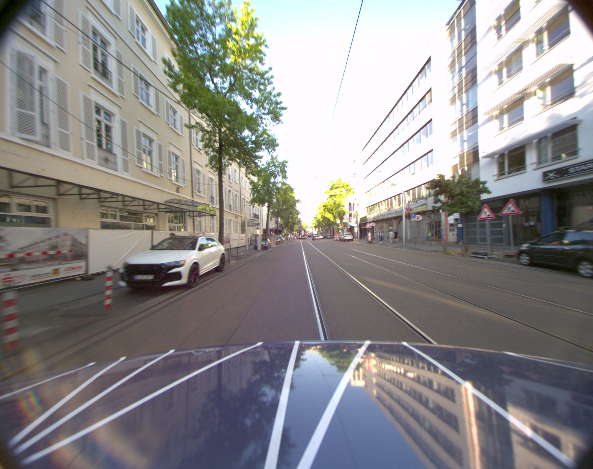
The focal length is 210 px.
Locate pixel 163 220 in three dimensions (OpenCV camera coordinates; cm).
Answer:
(-897, -106, 1392)

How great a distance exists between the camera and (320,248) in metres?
23.9

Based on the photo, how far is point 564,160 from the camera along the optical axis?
12.3 meters

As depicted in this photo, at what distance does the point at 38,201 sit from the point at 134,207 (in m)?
3.40

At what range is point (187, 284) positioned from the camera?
21.2 feet

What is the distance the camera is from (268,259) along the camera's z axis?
15.1 m

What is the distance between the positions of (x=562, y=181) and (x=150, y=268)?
19.1 metres

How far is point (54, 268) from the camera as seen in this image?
7.05 metres

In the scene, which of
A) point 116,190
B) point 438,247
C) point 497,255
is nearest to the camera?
point 116,190

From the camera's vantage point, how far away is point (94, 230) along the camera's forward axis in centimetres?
922

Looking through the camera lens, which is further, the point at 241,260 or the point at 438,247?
the point at 438,247

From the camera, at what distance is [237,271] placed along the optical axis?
34.4ft

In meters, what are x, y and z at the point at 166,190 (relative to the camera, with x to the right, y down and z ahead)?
(-9.07, -3.22, 14.42)

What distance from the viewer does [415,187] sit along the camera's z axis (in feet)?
80.3

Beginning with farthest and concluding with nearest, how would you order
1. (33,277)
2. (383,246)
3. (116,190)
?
(383,246) > (116,190) > (33,277)

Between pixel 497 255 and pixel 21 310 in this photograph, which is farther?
pixel 497 255

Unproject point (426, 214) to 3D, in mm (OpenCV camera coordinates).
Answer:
(14498, -2461, 23518)

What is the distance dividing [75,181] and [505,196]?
23.7m

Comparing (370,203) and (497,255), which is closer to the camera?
(497,255)

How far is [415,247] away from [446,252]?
21.5 feet

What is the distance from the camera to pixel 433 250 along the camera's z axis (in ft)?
54.1

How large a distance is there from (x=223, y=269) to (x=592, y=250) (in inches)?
505

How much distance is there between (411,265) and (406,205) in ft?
63.6
